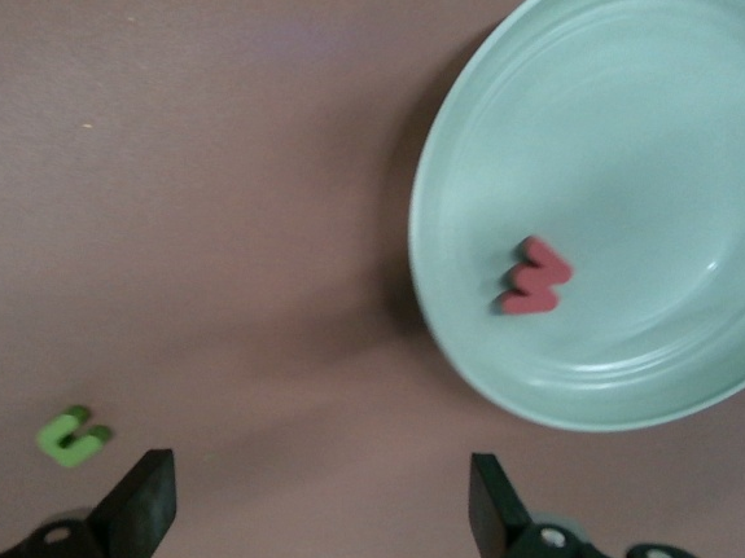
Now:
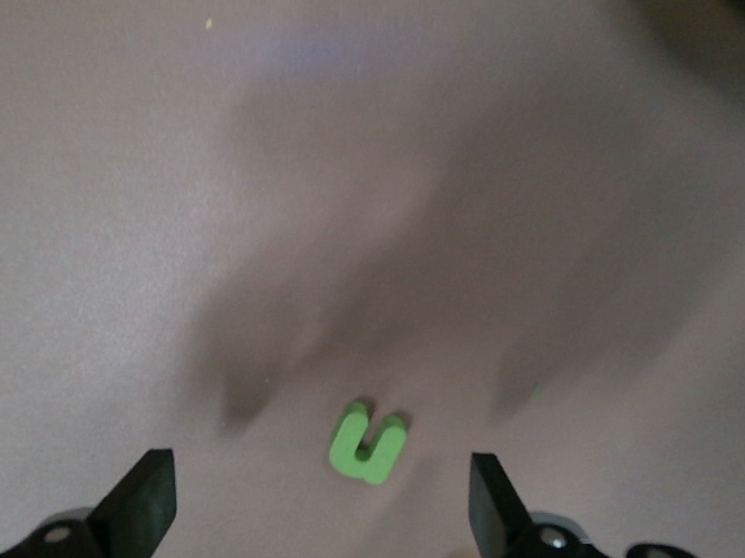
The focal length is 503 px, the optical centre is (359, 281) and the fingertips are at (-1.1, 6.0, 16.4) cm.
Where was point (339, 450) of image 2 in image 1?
[44, 434]
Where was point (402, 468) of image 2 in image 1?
[92, 462]
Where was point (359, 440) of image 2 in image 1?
[67, 434]
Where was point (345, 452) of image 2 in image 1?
[48, 437]
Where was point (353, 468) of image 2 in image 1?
[50, 449]
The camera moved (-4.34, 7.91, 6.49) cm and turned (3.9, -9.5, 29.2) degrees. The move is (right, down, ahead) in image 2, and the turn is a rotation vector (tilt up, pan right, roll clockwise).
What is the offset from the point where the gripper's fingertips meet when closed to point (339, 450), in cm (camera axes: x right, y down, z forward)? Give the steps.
Match in image 1: (44, 434)
Lens distortion: small
Corrected for the turn = (44, 434) rotated by (-3.9, 9.5, -29.2) degrees = (254, 569)
Parallax in y = 569 − 450 = 119 px
Pixels from centre = 569 − 281 = 288 px
Depth = (focal length × move down − pixels from centre × move ahead) ÷ parallax = (503 × 7.91 − 288 × 6.49) ÷ 119 = (3978.73 − 1869.12) ÷ 119 = 2109.61 ÷ 119 = 17.7 cm
Right of the camera = (x − centre x) × depth ÷ focal length = (339 − 359) × 17.7 ÷ 503 = -0.7 cm
Down from the camera = (y − centre y) × depth ÷ focal length = (450 − 281) × 17.7 ÷ 503 = 5.9 cm
Offset = (right, down, depth) − fingertips = (-0.7, 5.9, 17.7) − (-1.1, 6.0, 16.4) = (0.4, -0.1, 1.3) cm
Would the fingertips close on that exact spot? maybe
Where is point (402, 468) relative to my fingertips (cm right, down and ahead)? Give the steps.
Match in image 1: (92, 462)
Lens distortion: small
Corrected for the turn = (92, 462) rotated by (-3.9, 9.5, -29.2) degrees = (305, 575)
Parallax in y = 575 − 468 = 107 px
Pixels from centre = 575 − 281 = 294 px
Depth = (focal length × move down − pixels from centre × move ahead) ÷ parallax = (503 × 7.91 − 294 × 6.49) ÷ 107 = (3978.73 − 1908.06) ÷ 107 = 2070.67 ÷ 107 = 19.4 cm
Right of the camera = (x − centre x) × depth ÷ focal length = (402 − 359) × 19.4 ÷ 503 = 1.7 cm
Down from the camera = (y − centre y) × depth ÷ focal length = (468 − 281) × 19.4 ÷ 503 = 7.2 cm
Offset = (right, down, depth) − fingertips = (1.7, 7.2, 19.4) − (-1.1, 6.0, 16.4) = (2.8, 1.2, 3.0) cm
Would the fingertips close on that exact spot? no
